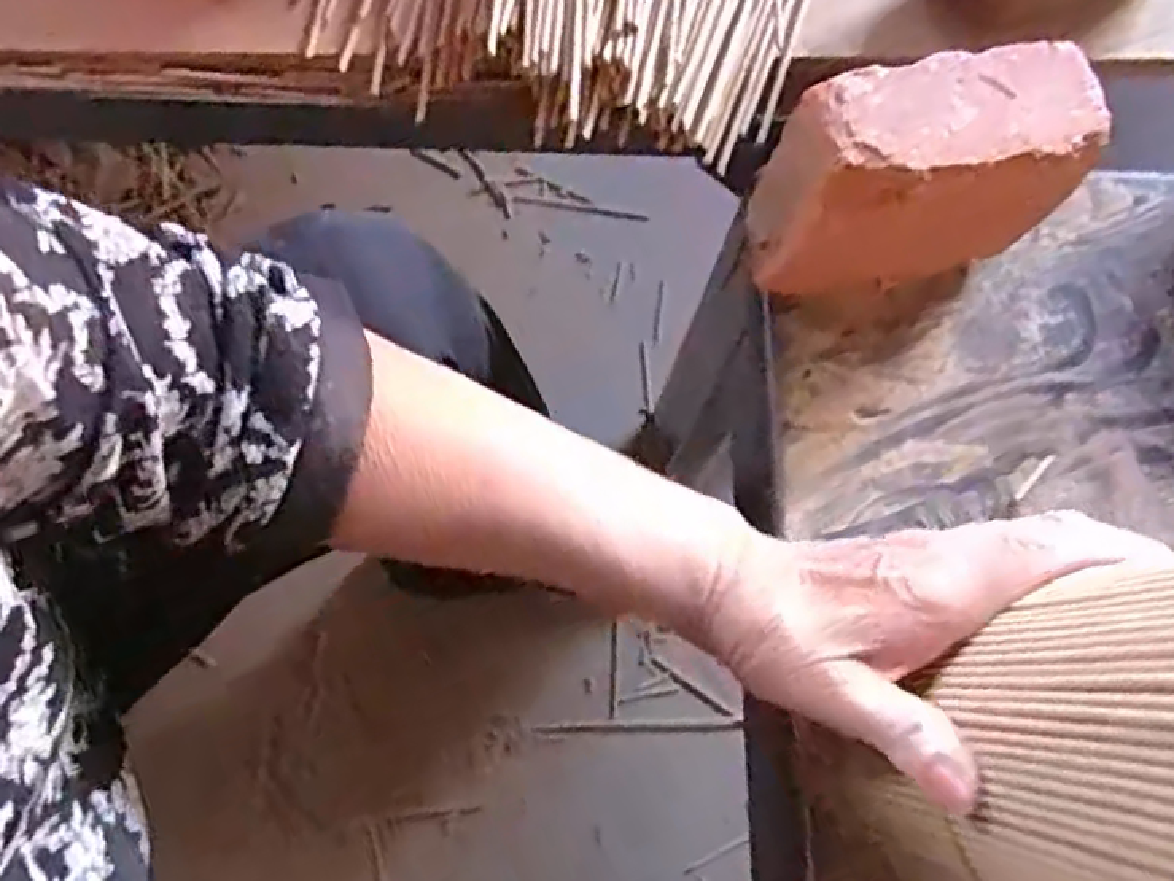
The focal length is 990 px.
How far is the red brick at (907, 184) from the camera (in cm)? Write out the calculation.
Edge pixels: (747, 204), (1109, 136)
Physical span ≈ 16.1 cm
Span in pixels = √((1109 − 747)² + (204 − 136)²) = 368 px
Depth = focal length × physical span / span in pixels = 990 × 16.1 / 368 = 43.3 cm
